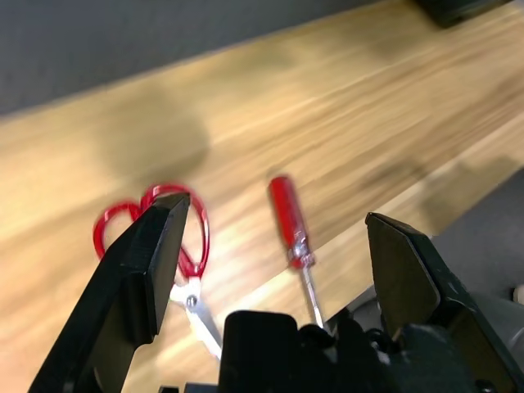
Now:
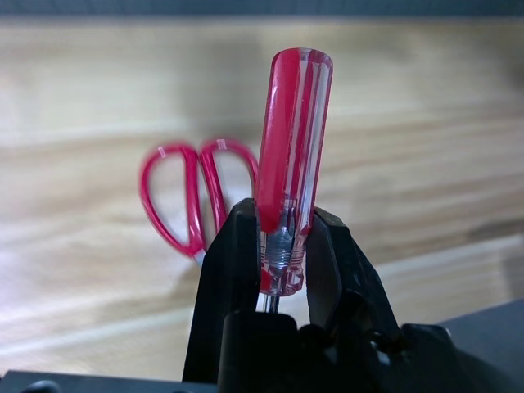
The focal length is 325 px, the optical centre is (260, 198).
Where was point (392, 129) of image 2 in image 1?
[299, 126]
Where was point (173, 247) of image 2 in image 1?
hidden
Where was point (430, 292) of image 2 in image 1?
hidden
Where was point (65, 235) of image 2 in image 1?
[42, 320]
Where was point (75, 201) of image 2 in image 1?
[42, 287]
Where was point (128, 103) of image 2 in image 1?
[61, 182]
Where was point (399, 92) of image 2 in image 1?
[294, 93]
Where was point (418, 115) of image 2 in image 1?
[316, 108]
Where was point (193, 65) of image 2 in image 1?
[110, 128]
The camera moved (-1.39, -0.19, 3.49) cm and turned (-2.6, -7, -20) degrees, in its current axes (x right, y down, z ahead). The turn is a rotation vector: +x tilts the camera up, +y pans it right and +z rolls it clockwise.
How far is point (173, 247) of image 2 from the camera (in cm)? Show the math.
In image 1: hidden, so can't triangulate
Depth ~ 24.5 cm
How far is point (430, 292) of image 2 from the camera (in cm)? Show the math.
In image 1: hidden, so can't triangulate
Depth ~ 25.9 cm
